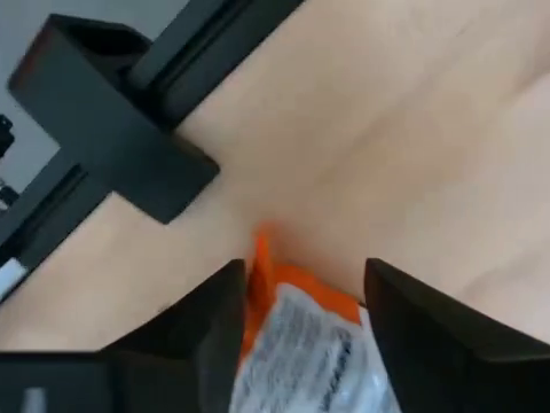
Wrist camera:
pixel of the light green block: No light green block in view.
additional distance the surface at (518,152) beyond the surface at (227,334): 2.8 cm.
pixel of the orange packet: (305,333)
